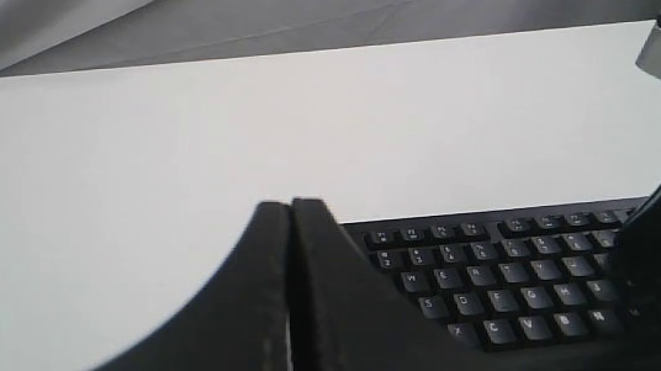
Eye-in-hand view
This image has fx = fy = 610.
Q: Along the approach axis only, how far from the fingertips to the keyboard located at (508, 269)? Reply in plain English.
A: Along where the gripper points, the separation between its tips and the keyboard located at (508, 269) is 19.1 centimeters.
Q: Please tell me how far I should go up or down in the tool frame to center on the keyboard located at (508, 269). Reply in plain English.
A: In the end effector's frame, the vertical correction needed to align with the keyboard located at (508, 269) is 13.6 centimeters down.
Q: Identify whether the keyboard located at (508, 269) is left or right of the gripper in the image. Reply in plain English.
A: The side of the gripper that the keyboard located at (508, 269) is on is the right.
